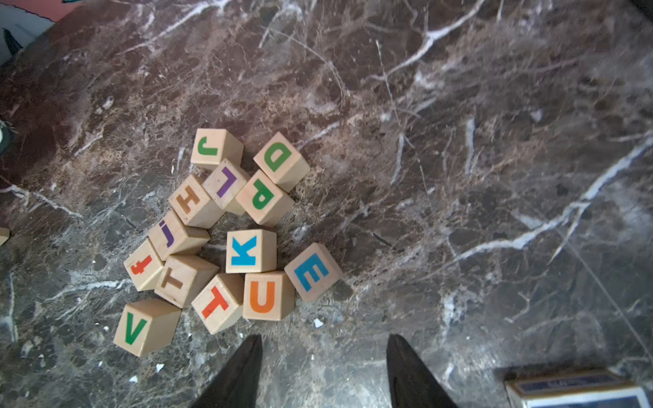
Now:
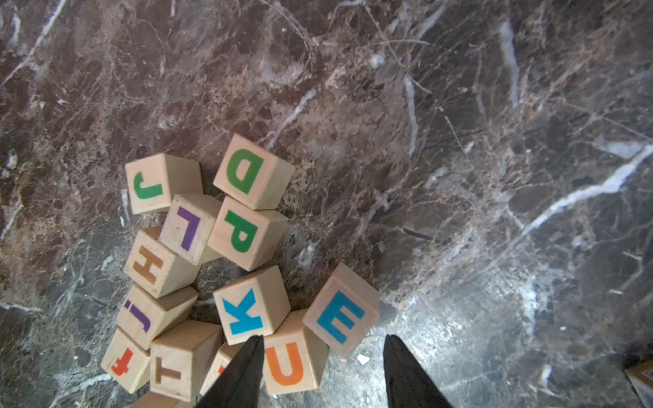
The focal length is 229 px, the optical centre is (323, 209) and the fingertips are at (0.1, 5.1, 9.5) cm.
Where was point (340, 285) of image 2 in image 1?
[318, 250]
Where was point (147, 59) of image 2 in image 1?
[232, 68]
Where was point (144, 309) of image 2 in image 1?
[173, 230]
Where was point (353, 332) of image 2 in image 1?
[317, 284]
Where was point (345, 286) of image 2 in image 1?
[320, 252]
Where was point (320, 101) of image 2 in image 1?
[340, 131]
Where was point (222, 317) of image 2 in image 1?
[228, 251]
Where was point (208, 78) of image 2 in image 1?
[269, 93]
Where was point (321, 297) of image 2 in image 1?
[302, 254]
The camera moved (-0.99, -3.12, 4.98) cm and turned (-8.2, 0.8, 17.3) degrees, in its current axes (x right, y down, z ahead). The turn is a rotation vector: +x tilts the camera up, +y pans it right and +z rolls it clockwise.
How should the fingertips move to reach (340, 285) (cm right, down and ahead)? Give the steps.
In image 1: (318, 250)
Lens distortion: small
With the camera's turn undone = (318, 250) rotated by (8.2, -0.8, -17.3) degrees = (322, 217)
Shift in y = 217 - 285 = -68 px
Pixels from centre = 217 - 209 = 8 px
Depth = (focal length · move down - pixels from centre · move ahead) / shift = (229 · (-3.12) - 8 · 4.98) / (-68) = (-714.48 - 39.84) / (-68) = -754.32 / (-68) = 11.1 cm
Right of the camera ≈ 0.8 cm
Down from the camera ≈ 3.4 cm
Offset = (right, down, depth) - fingertips = (0.8, 3.4, 11.1) - (0.1, 5.1, 9.5) = (0.7, -1.7, 1.6) cm
Between the fingers? no
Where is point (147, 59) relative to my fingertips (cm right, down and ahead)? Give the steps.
In image 1: (232, 68)
Lens distortion: small, but non-square pixels can throw off triangulation
Estimated depth ≈ 17.1 cm
Right of the camera ≈ -13.2 cm
Down from the camera ≈ -10.5 cm
Offset = (right, down, depth) - fingertips = (-13.2, -10.5, 17.1) - (0.1, 5.1, 9.5) = (-13.3, -15.6, 7.6) cm
Between the fingers? no
